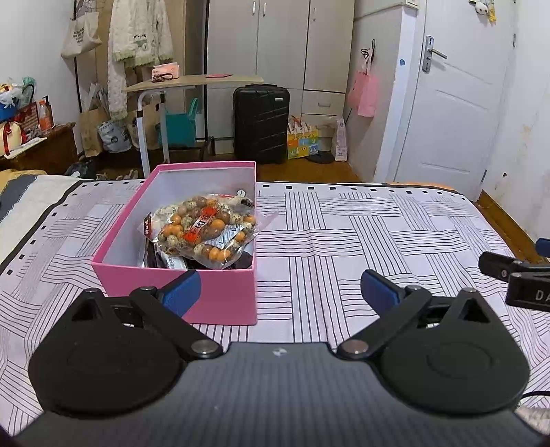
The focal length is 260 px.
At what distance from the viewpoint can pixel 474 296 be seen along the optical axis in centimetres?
7.4

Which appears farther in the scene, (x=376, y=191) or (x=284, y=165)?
(x=284, y=165)

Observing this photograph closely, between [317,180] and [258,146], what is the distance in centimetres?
44.9

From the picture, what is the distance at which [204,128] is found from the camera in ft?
5.016

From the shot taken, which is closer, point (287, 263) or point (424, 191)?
point (287, 263)

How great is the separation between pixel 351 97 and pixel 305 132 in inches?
16.88

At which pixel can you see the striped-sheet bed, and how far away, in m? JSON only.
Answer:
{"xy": [378, 234], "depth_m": 0.485}

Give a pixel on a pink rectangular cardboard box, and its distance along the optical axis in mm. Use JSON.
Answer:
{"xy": [228, 298], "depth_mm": 277}

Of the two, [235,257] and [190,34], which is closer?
[235,257]

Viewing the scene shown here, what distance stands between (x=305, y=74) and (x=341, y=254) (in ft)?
5.302

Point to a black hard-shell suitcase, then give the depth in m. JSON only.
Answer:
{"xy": [261, 124], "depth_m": 1.583}

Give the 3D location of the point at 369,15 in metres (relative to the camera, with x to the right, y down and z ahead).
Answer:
(0.610, -1.326, 1.256)

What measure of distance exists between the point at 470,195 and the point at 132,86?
7.350 ft

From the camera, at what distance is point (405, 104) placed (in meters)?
1.220

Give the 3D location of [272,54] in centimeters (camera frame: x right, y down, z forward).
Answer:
(-3.6, -109.4, 151.9)

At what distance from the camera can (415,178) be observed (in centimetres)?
148.5

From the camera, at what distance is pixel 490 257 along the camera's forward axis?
0.145 metres

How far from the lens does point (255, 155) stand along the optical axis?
1711 millimetres

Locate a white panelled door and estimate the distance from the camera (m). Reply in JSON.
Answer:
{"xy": [457, 113], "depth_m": 1.223}

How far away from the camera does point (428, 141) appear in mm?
1339

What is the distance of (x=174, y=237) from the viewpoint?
31.9cm

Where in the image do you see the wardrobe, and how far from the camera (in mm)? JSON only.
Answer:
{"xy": [282, 45], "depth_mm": 1491}
